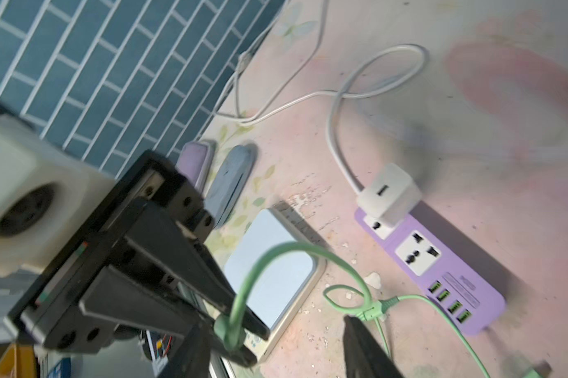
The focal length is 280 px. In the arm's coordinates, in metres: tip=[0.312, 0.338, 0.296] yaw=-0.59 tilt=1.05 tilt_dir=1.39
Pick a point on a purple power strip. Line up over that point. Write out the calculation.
Purple power strip: at (436, 269)
Spot straight below the gripper: (419, 322)
Offset right in the image: about 0.030 m
Offset up in the image: about 0.044 m
Image right, in the arm's axes = (cos(yaw), sin(yaw)) = (cos(-0.59), sin(-0.59)) = (0.831, -0.556)
Image up, in the arm's axes = (-sin(yaw), cos(yaw)) = (0.556, 0.831)
Move = offset right * image right + offset up * image up = 0.030 * (0.831, -0.556) + 0.044 * (0.556, 0.831) = (0.049, 0.020) m
New position = tip + move = (0.312, 0.338) + (0.049, 0.020) = (0.361, 0.358) m
Distance to move = sqrt(0.049^2 + 0.020^2) = 0.053 m
Already lined up (within 0.02 m)? 0.053 >= 0.02, so no
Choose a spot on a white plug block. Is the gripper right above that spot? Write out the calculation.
White plug block: at (387, 199)
Spot straight below the gripper: (419, 322)
Offset right in the image: about 0.007 m (measured parallel to the ground, though from here the point appears left of the landing spot)
Offset up in the image: about 0.103 m
Image right, in the arm's axes = (cos(yaw), sin(yaw)) = (cos(-0.59), sin(-0.59)) = (0.831, -0.556)
Image up, in the arm's axes = (-sin(yaw), cos(yaw)) = (0.556, 0.831)
Move = offset right * image right + offset up * image up = 0.007 * (0.831, -0.556) + 0.103 * (0.556, 0.831) = (0.063, 0.082) m
New position = tip + move = (0.312, 0.338) + (0.063, 0.082) = (0.375, 0.420) m
Distance to move = sqrt(0.063^2 + 0.082^2) = 0.103 m
Lined up (within 0.02 m)? 0.103 >= 0.02, so no
